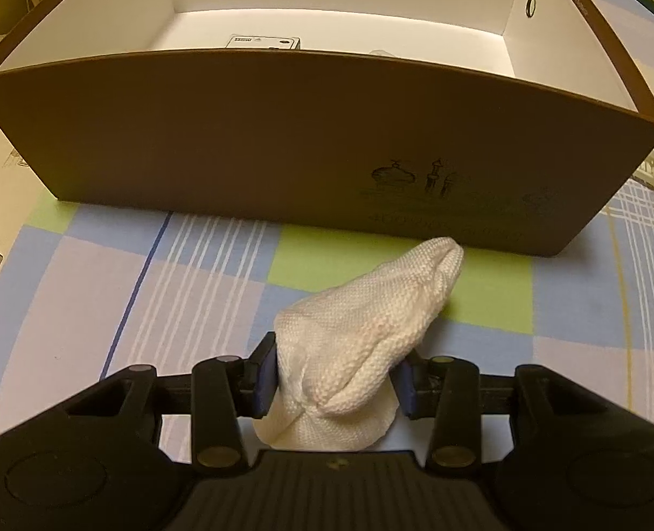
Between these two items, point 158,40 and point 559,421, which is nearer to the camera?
point 559,421

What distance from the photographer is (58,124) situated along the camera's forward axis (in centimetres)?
16.3

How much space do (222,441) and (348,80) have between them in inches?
4.61

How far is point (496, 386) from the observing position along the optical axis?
9.6cm

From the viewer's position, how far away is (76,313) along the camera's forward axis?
0.202 m

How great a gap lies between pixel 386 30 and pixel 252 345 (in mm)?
290

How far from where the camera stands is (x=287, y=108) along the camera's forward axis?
0.475 feet

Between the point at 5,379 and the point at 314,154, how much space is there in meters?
0.228

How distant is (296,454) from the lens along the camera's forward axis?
0.208 ft

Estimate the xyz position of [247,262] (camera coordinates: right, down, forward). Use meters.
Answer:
(-0.043, -0.001, 0.217)

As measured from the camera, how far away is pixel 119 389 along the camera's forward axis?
0.282ft

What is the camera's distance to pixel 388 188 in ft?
0.599

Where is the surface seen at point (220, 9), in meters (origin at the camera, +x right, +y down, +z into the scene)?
(-0.110, -0.255, 0.335)

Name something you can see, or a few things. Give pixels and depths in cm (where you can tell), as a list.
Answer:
- white knitted sock [369,327]: 11.7 cm
- small flat white packet [262,42]
- brown cardboard box [292,132]: 15.7 cm
- checked tabletop [95,291]: 20.9 cm

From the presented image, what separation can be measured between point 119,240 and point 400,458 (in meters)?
0.219

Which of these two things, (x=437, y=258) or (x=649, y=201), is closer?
(x=437, y=258)

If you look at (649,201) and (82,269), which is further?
(649,201)

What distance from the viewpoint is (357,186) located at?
0.603ft
